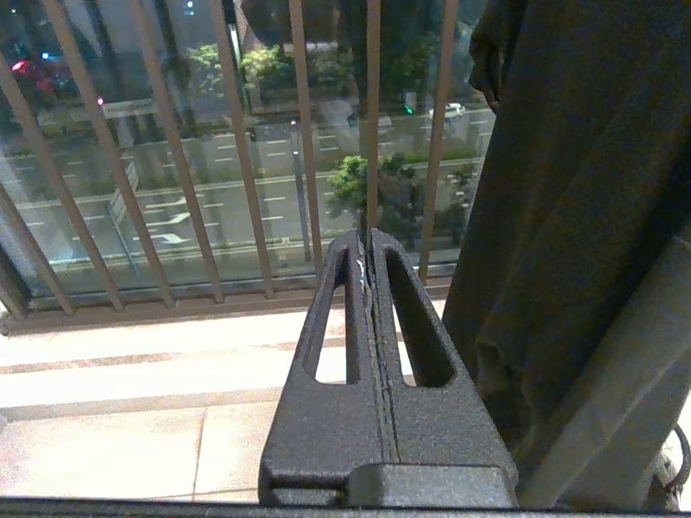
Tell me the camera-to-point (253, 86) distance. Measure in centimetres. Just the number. 82.5
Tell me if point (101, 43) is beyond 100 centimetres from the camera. no
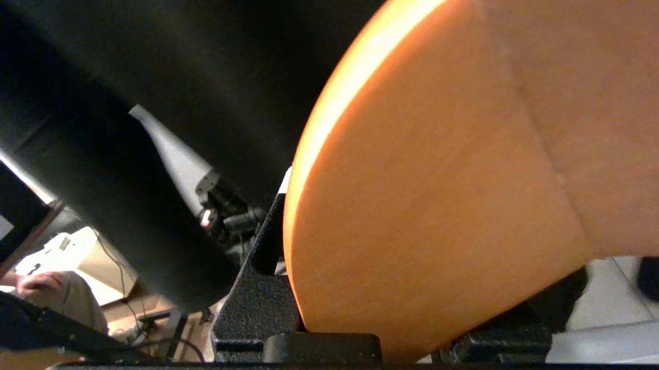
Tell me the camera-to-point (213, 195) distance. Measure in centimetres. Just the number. 54.4
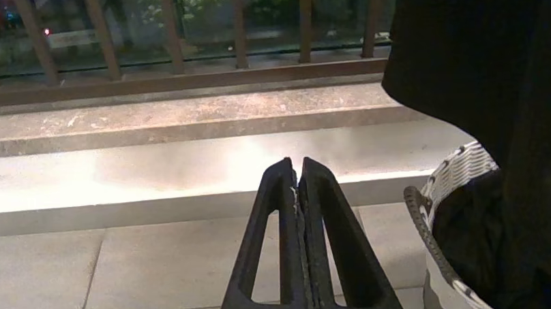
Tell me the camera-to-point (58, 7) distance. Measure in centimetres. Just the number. 80.7
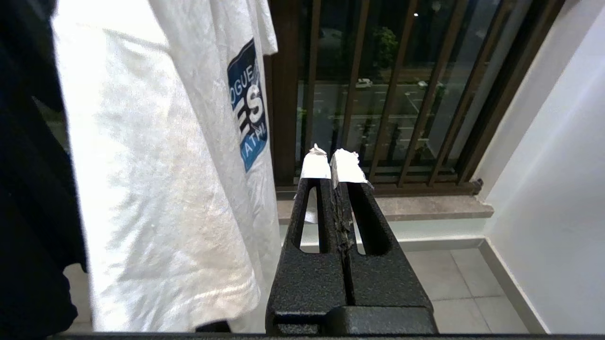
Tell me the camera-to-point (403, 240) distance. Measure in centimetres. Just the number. 120.5
